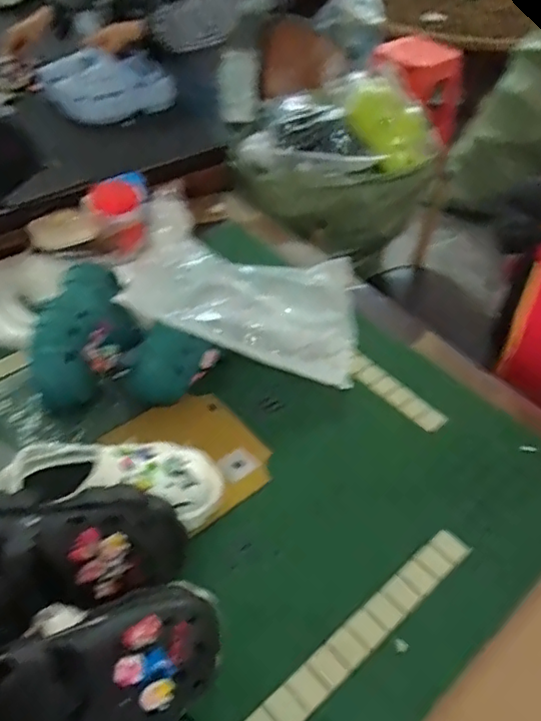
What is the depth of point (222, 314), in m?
0.946
